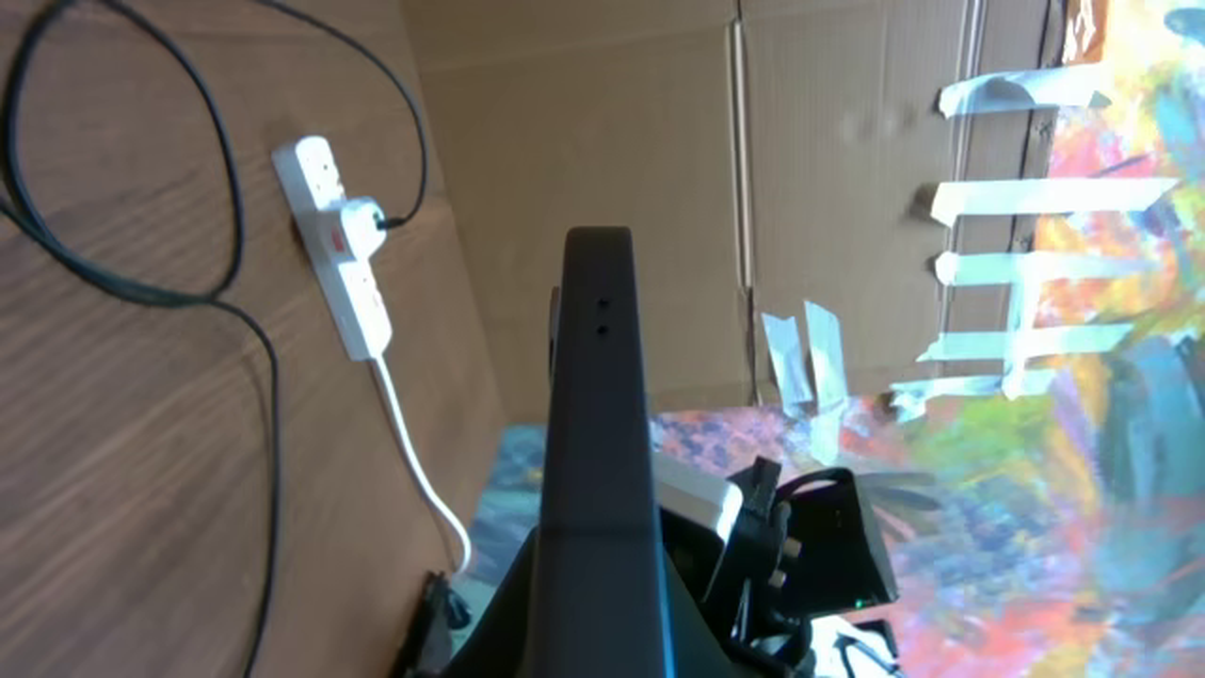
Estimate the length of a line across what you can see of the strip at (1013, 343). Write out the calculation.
True size ≈ 31.2 cm
Endpoints: (928, 348), (1122, 338)
Size in the image = √((1122 − 928)² + (348 − 338)²) = 194 px
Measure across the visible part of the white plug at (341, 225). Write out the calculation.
True size ≈ 20.3 cm
Endpoints: (308, 138), (387, 342)
Size in the image = √((387 − 308)² + (342 − 138)²) = 219 px
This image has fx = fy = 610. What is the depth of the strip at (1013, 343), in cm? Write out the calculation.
Depth = focal length × true size / size in the image = 610 × 31.2 / 194 = 98.1 cm
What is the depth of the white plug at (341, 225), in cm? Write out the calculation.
Depth = focal length × true size / size in the image = 610 × 20.3 / 219 = 56.5 cm
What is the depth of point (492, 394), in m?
1.028
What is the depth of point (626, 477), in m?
0.076
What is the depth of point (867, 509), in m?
0.283
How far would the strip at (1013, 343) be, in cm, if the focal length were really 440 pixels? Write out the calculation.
Depth = focal length × true size / size in the image = 440 × 31.2 / 194 = 70.8 cm
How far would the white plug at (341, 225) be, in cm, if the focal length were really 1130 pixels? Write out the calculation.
Depth = focal length × true size / size in the image = 1130 × 20.3 / 219 = 104.7 cm
